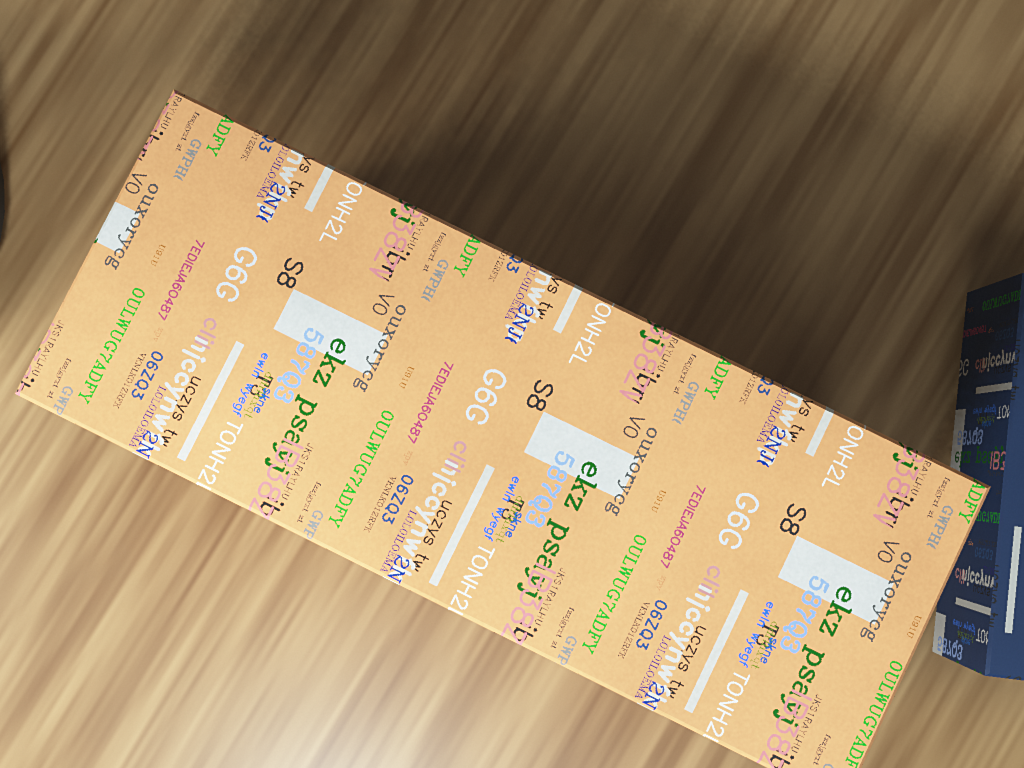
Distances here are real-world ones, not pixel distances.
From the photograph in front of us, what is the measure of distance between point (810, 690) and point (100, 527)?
0.648 feet

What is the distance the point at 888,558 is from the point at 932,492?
0.015m

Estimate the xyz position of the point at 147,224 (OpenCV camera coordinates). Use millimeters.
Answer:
(-70, -31, 210)

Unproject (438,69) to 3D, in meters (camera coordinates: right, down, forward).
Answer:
(-0.021, -0.090, 0.312)

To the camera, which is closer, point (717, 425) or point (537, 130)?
point (717, 425)

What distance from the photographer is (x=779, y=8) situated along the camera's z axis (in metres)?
0.313

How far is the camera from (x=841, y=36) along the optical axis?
1.026 ft

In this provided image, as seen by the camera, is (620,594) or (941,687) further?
(941,687)

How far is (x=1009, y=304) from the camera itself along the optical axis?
0.916ft

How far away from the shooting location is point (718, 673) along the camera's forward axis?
0.671 feet

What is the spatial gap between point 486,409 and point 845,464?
0.069 m

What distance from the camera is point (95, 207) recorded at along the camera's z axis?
309mm

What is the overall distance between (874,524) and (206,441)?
12.8cm

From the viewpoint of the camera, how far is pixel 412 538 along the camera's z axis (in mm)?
206

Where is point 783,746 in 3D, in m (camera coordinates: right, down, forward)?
(0.051, 0.068, 0.204)

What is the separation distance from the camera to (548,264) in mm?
308

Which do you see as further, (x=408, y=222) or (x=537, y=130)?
(x=537, y=130)

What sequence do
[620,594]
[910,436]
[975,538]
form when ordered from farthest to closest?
1. [910,436]
2. [975,538]
3. [620,594]

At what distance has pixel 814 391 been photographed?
0.306 meters

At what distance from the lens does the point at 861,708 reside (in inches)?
8.04

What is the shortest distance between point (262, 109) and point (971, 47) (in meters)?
0.204

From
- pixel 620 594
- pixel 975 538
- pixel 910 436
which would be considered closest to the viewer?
pixel 620 594

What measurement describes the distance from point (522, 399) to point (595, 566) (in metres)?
0.034
